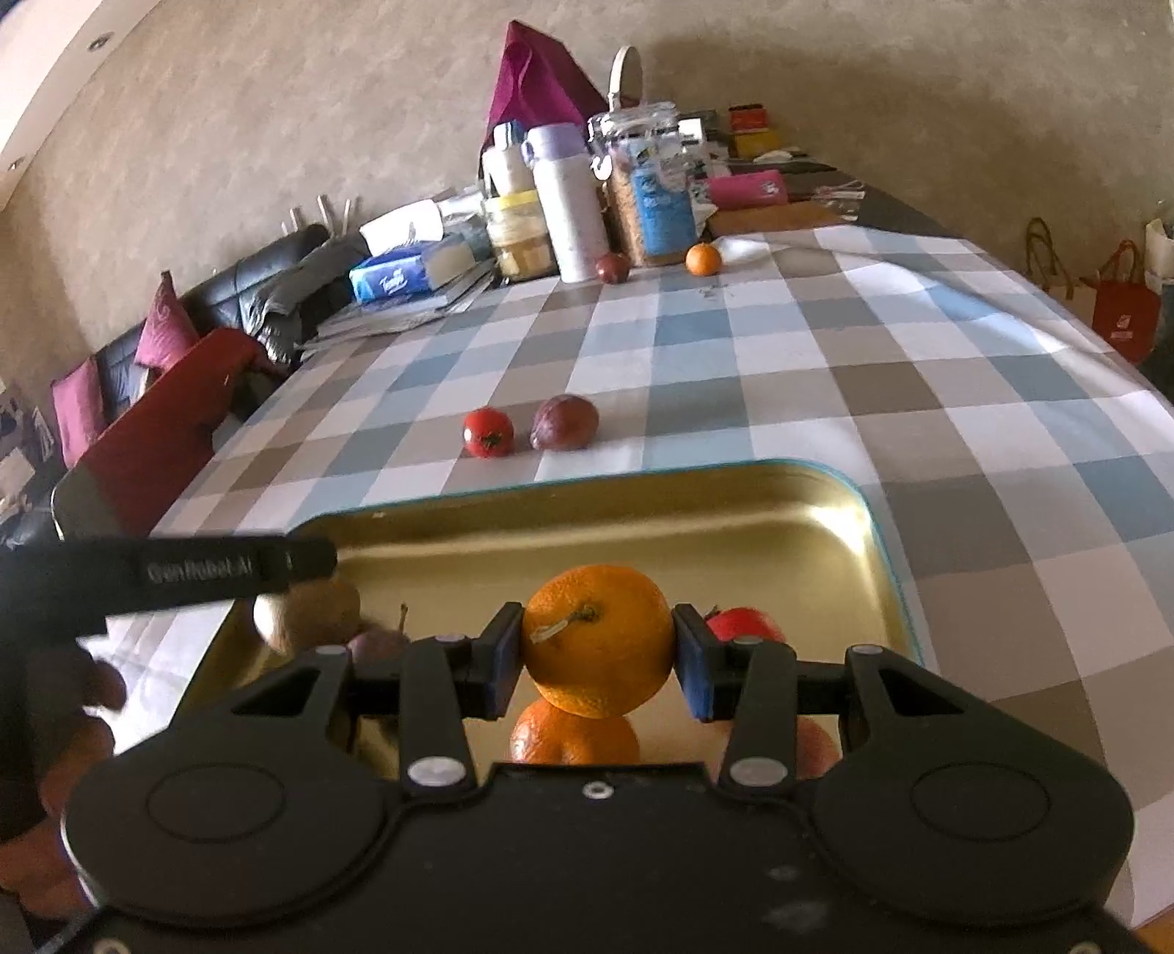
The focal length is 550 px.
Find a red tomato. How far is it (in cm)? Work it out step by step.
Location: (486, 425)
Opposite edges: (488, 406), (488, 457)
Size in the image = 457 - 406 = 51 px
Real size ≈ 3.2 cm
Distance from the camera = focal length · real size / size in the image = 550 · 3.2 / 51 = 34.5 cm
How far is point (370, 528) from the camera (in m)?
0.28
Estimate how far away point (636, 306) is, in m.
0.51
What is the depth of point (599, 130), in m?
0.50
